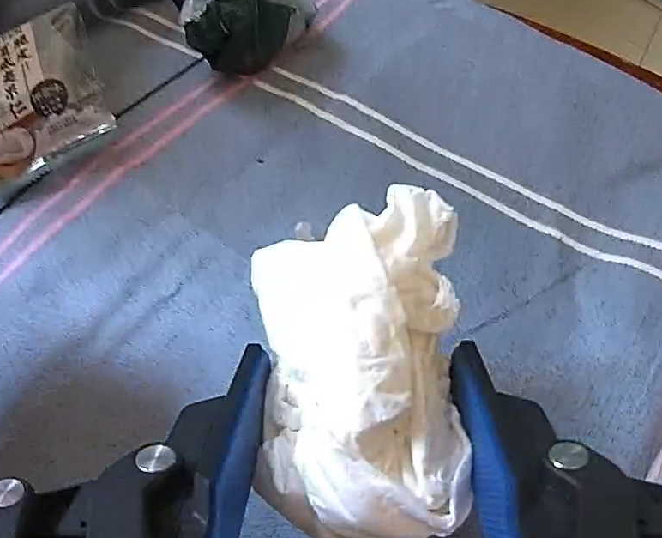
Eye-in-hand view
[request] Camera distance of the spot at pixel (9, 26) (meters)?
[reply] 0.244 m.
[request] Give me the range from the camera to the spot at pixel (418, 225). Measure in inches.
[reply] 4.4 in.
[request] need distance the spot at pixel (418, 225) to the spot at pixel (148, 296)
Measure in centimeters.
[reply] 11.5 cm.
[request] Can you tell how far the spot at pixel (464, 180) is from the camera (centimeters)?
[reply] 20.9 cm.
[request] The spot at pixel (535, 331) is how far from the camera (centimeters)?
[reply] 17.2 cm.
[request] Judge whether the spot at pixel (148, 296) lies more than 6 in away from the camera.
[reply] Yes.
